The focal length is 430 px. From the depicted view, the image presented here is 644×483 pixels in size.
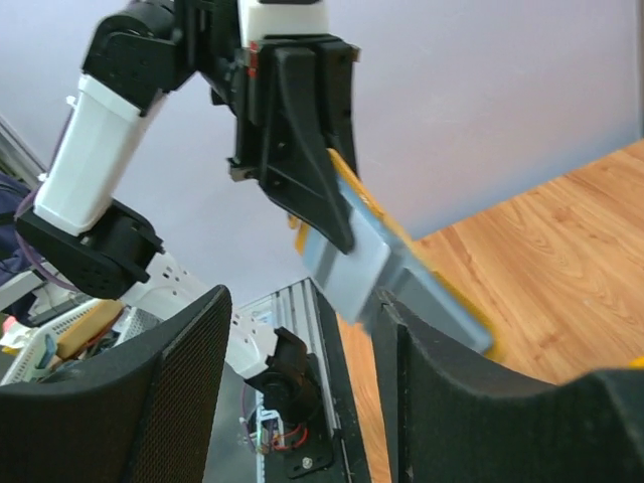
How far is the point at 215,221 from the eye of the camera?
826mm

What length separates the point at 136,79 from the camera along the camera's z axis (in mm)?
331

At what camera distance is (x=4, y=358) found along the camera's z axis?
3.039 meters

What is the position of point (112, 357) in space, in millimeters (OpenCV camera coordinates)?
(-42, 23, 86)

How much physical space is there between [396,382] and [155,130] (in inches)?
28.43

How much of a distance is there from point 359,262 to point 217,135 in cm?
54.9

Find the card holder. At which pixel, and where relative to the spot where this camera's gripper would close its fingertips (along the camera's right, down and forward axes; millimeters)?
(377, 264), offset (40, -5, 105)

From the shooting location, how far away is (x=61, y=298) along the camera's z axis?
49.94 inches

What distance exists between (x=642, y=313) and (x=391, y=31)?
53.6cm

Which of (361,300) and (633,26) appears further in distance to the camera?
(633,26)

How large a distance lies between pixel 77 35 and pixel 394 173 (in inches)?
21.86

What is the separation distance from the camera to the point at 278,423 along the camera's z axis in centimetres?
66.1

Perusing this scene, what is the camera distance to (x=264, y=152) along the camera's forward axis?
0.285 metres

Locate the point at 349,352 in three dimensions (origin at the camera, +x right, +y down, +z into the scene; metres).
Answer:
(0.046, 0.183, 0.715)

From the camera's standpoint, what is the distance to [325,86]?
26.0 cm

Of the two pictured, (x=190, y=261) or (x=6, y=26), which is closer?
(x=6, y=26)

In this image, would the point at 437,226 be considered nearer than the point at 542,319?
No

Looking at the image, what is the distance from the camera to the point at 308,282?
911mm
